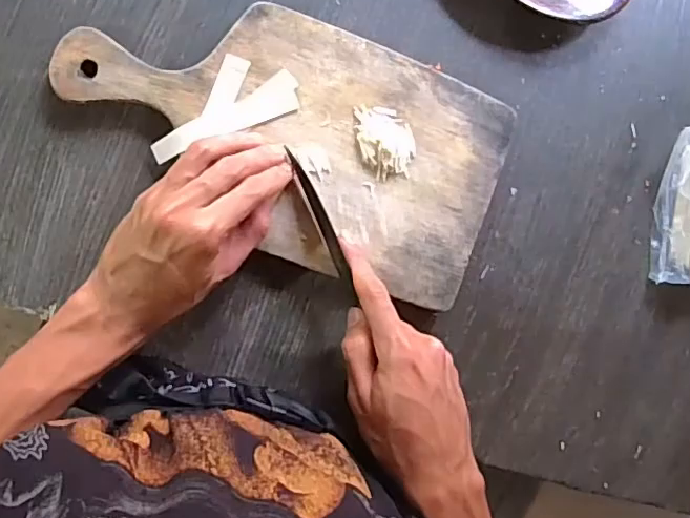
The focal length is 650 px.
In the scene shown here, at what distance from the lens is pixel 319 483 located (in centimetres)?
33.2

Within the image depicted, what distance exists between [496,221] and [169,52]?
10.65 inches

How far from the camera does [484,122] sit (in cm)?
46.0

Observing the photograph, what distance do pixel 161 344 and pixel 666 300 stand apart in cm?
45.5

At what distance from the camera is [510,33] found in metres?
0.468

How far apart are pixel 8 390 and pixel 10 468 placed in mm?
80

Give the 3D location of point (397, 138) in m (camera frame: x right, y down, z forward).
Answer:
(0.038, -0.082, 0.439)

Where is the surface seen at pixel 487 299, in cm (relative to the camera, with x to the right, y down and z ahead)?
(11.3, 3.1, 49.9)

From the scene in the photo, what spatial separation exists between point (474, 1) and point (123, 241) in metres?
0.310

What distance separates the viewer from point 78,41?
0.376m

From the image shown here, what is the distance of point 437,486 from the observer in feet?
1.291

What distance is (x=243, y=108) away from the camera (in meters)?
0.409

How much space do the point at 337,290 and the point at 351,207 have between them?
0.199 ft

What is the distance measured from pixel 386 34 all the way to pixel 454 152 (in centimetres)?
9.7

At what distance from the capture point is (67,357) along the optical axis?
0.364 meters

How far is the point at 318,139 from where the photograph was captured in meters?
0.431

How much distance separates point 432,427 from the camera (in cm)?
39.8

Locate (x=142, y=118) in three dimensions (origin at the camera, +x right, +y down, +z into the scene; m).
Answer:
(-0.133, -0.094, 0.407)
